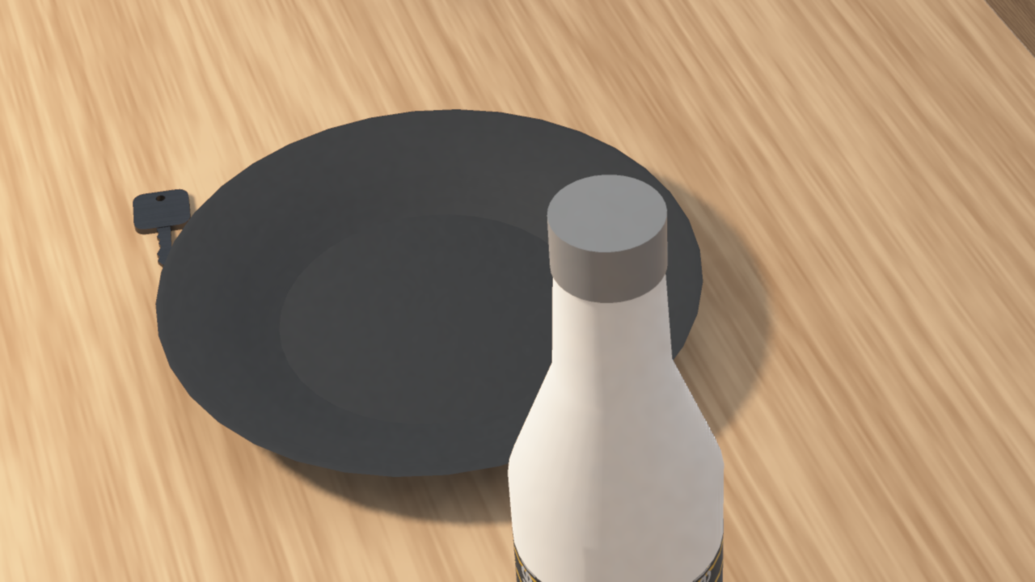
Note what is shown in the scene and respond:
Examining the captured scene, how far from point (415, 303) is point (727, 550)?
171 mm

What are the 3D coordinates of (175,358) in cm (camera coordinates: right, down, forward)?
(-12.7, 2.5, 84.1)

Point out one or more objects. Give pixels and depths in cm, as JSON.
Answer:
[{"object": "bottle", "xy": [614, 411], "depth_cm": 59.3}, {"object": "key", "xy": [162, 217], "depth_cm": 93.4}]

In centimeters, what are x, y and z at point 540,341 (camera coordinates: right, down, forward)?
(0.9, 1.9, 86.6)

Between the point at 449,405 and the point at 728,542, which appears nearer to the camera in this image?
the point at 728,542

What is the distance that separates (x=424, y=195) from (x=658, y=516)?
34.5cm

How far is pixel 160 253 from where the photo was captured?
0.918 metres

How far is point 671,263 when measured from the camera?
0.872m

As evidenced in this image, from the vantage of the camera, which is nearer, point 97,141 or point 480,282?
point 480,282

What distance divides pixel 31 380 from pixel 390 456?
0.514 feet

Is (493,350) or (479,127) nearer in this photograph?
(493,350)

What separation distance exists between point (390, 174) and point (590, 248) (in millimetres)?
382

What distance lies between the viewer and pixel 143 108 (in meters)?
0.995

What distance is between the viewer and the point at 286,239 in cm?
91.0

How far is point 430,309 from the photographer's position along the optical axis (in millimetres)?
882

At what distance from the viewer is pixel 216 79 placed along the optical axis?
1008mm

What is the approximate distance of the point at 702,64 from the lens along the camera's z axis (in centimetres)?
99.7

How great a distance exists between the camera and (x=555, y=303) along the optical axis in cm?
58.3
